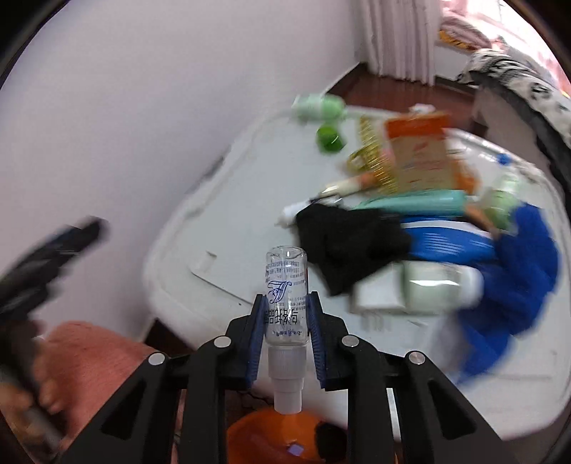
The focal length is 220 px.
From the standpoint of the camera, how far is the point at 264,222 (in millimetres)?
249

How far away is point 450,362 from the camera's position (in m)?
0.130

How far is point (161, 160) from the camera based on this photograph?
436 mm

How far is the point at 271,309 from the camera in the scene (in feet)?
0.365

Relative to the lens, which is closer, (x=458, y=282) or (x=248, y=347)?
(x=248, y=347)

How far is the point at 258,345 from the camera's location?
88mm

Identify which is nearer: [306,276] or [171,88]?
[306,276]

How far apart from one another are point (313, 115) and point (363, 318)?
0.329m

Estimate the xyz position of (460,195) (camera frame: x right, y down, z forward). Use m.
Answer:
(0.168, -0.051, 0.159)

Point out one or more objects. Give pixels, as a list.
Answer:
- small clear spray bottle (285,285)
- orange bin (271,433)

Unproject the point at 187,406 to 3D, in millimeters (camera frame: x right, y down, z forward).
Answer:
(-29, 46, 46)

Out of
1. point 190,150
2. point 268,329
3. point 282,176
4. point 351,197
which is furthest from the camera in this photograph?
point 190,150

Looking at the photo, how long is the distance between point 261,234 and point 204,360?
0.184m

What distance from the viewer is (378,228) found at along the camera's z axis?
14.7cm

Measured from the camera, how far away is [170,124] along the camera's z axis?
414 millimetres

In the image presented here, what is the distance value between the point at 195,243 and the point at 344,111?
0.323 meters

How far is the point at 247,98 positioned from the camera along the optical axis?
23.25 inches

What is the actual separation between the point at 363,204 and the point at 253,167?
0.583 ft
